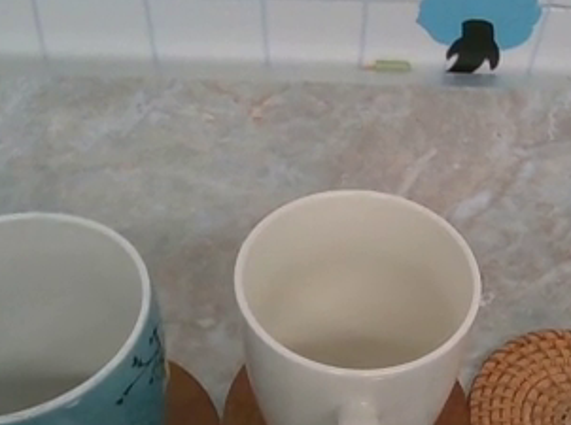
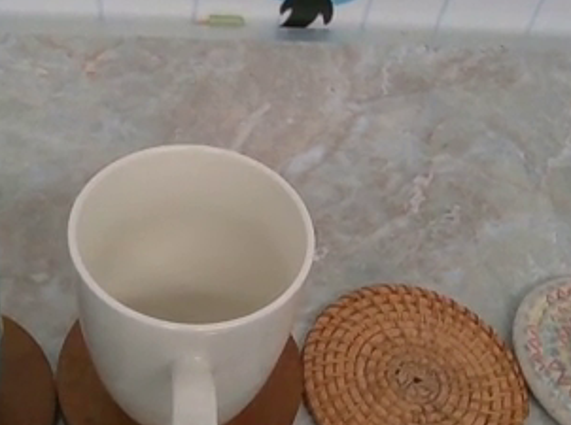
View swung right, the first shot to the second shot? Yes.
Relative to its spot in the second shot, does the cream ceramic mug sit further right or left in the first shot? Right.
